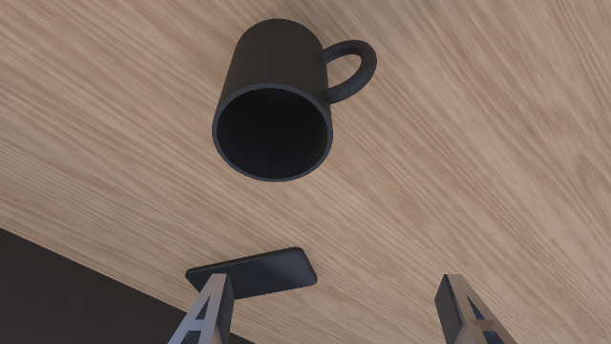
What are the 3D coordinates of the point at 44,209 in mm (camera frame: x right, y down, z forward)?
(-280, 40, 424)

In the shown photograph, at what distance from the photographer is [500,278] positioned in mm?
511

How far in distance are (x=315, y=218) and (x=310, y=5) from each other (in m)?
0.227

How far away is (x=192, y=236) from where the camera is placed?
1.489ft

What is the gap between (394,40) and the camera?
30.4cm

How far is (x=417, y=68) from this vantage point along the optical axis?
1.045 feet

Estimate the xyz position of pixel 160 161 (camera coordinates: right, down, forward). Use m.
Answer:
(-0.139, -0.011, 0.381)

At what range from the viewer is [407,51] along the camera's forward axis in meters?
0.309

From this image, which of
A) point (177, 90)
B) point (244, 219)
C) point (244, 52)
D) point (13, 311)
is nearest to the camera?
point (244, 52)

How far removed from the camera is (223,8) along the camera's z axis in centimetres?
28.7

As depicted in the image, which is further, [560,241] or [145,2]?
[560,241]

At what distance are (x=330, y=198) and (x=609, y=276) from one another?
1.288ft

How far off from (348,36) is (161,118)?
6.92 inches

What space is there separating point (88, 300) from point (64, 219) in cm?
22.3

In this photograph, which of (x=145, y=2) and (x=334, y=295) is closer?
(x=145, y=2)

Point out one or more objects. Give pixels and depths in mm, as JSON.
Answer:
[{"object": "phone", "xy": [260, 272], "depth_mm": 487}, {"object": "mug", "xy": [282, 118], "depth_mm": 320}]

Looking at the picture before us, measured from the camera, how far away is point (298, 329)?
59.6 cm

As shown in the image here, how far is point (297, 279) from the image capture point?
49.6cm
